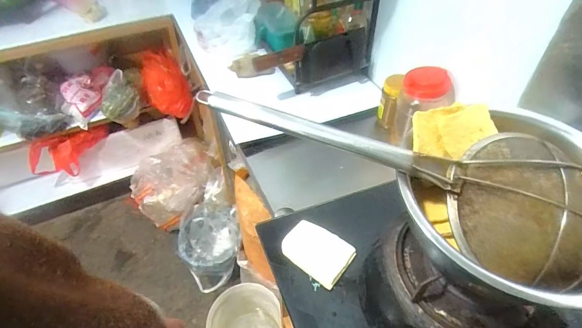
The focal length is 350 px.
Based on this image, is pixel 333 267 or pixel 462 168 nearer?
pixel 462 168

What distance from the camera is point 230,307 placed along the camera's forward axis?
1.242 m

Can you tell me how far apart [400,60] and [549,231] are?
0.791 metres

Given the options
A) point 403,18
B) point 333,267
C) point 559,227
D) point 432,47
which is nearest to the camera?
point 559,227

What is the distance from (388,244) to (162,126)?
1178 mm

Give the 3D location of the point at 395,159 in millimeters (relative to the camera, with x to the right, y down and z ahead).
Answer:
(110, -5, 372)

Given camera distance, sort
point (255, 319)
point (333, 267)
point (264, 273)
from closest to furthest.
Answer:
point (333, 267) < point (264, 273) < point (255, 319)

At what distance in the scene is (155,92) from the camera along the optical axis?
1.219 meters

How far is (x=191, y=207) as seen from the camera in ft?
4.288

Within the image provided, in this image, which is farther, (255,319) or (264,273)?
(255,319)

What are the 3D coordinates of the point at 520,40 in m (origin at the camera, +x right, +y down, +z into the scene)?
(0.737, -0.394, 1.134)

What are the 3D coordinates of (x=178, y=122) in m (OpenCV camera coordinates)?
(-0.455, -0.169, 1.425)

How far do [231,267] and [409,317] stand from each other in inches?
34.73

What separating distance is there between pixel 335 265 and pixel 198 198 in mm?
930

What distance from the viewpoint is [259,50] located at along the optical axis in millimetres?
950

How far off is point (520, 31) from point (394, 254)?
102.2 centimetres

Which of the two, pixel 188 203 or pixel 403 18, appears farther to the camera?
pixel 188 203

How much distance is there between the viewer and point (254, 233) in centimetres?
97.0

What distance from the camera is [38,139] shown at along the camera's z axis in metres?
1.208

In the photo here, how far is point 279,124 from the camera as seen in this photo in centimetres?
39.6

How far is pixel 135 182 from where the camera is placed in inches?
53.11

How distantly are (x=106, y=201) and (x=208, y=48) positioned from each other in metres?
0.766

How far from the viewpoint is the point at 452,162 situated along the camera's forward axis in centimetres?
36.5
